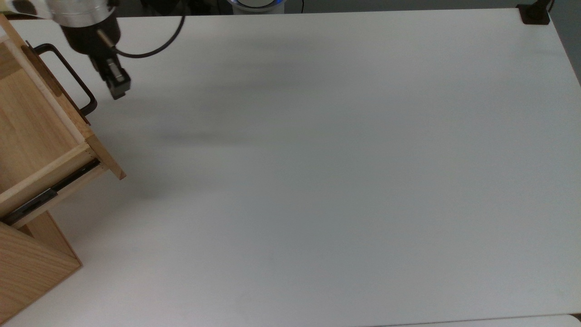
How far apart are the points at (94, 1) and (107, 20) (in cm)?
4.7
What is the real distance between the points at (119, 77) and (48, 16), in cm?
11.9
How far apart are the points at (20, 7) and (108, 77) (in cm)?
15.1
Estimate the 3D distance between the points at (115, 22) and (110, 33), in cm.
2.0
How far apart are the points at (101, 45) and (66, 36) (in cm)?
4.4
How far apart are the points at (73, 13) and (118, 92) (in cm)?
18.9
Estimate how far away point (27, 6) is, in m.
0.52
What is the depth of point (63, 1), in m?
0.49
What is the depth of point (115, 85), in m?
0.60
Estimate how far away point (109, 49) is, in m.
0.58
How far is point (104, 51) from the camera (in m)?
0.58
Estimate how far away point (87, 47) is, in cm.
56.2
